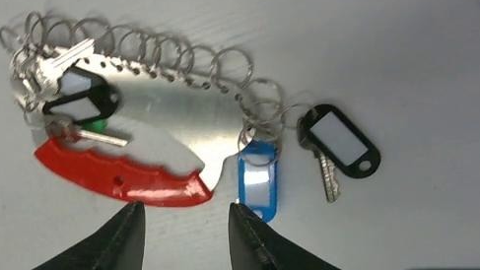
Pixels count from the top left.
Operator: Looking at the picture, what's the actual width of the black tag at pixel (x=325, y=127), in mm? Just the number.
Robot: 22
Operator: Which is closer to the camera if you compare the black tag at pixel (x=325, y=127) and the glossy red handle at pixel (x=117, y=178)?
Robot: black tag
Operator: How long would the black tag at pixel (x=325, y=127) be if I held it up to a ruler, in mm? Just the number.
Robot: 48
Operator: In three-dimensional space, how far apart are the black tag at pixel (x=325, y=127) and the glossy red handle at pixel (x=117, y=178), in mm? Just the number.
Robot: 129
